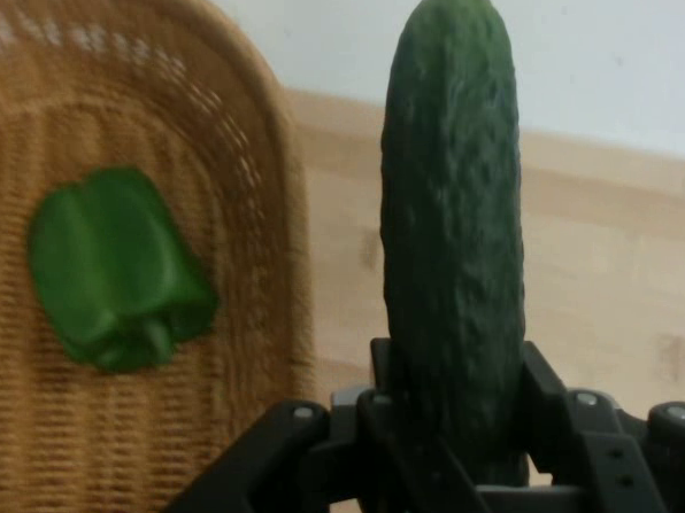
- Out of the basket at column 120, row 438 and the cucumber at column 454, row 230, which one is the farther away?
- the basket
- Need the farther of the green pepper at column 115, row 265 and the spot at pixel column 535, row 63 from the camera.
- the spot at pixel column 535, row 63
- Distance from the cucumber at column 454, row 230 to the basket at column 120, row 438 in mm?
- around 235 millimetres
